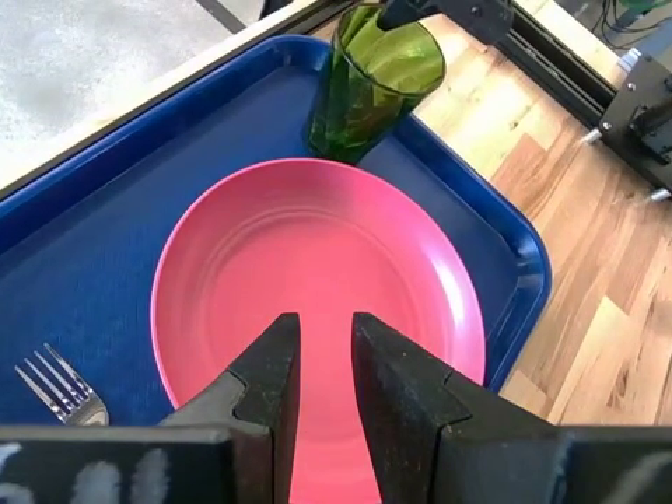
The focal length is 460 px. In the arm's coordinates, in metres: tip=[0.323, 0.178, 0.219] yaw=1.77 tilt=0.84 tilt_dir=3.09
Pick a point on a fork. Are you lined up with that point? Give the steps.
Fork: at (86, 412)
Spot straight below the gripper: (215, 428)
Gap right in the image ≈ -0.082 m
Gap up in the image ≈ 0.006 m
Image right, in the arm's axes = (cos(yaw), sin(yaw)) = (cos(1.77), sin(1.77)) = (-0.198, 0.980)
Image up, in the arm's axes = (-sin(yaw), cos(yaw)) = (-0.980, -0.198)
Move = gap right × image right + gap up × image up = -0.082 × (-0.198, 0.980) + 0.006 × (-0.980, -0.198) = (0.010, -0.082) m
Target = tip + move = (0.323, 0.178) + (0.010, -0.082) = (0.333, 0.096) m
Distance to move = √(0.010² + (-0.082)²) = 0.083 m
Lined up (within 0.02 m)? 0.083 ≥ 0.02, so no
